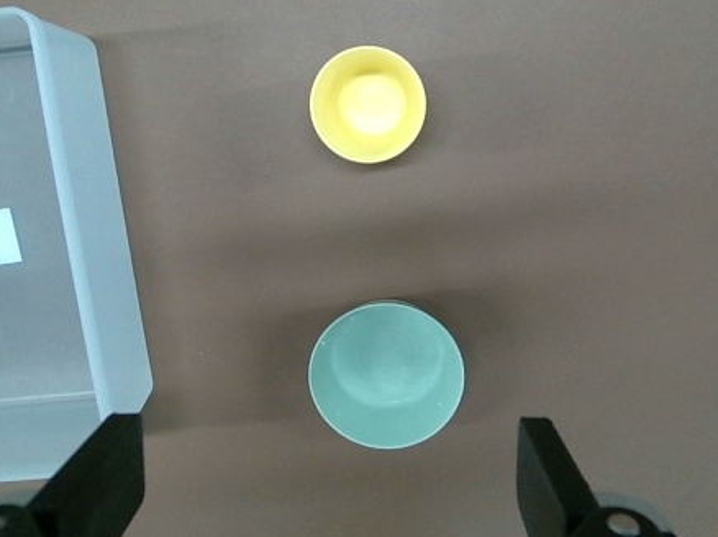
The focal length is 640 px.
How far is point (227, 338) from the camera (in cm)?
53.4
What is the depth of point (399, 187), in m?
0.509
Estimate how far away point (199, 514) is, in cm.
56.2
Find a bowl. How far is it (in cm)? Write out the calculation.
Location: (386, 374)
Opposite edges: (309, 374), (464, 374)
Apparent span = 464 − 309 = 155 px
Physical span ≈ 12.5 cm
Depth = focal length × physical span / apparent span = 640 × 12.5 / 155 = 51.6 cm
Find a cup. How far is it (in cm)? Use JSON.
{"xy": [369, 103], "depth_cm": 49.3}
